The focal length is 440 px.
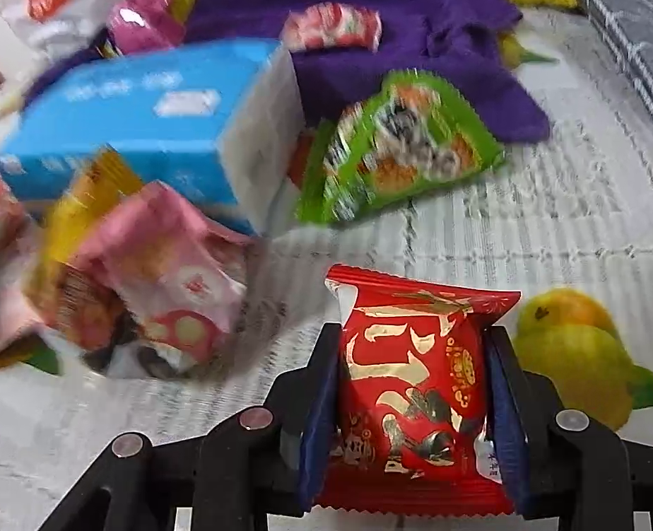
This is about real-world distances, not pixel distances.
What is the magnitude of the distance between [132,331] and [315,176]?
10.7 centimetres

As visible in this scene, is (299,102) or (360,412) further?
(299,102)

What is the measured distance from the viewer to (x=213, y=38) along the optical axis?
0.343 metres

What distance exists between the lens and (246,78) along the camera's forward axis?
167 millimetres

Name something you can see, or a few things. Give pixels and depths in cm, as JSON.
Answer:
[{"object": "green triangular packet", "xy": [397, 148], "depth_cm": 16.4}, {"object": "red snack packet", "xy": [413, 384], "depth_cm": 9.2}]

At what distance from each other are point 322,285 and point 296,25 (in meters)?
0.228

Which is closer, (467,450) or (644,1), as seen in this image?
(467,450)

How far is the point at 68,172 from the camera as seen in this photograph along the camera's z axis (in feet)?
0.569

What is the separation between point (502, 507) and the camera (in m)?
0.082

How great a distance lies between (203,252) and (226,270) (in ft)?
0.033

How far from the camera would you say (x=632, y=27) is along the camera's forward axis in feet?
0.683

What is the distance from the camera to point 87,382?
0.503 ft

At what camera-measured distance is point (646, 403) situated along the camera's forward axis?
0.112 meters

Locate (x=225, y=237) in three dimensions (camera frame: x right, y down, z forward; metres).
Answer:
(-0.031, -0.008, 0.133)

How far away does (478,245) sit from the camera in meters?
0.168

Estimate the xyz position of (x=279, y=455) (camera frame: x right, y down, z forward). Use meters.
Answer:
(-0.010, 0.035, 0.075)

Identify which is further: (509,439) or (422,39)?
(422,39)

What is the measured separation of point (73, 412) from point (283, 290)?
102 mm
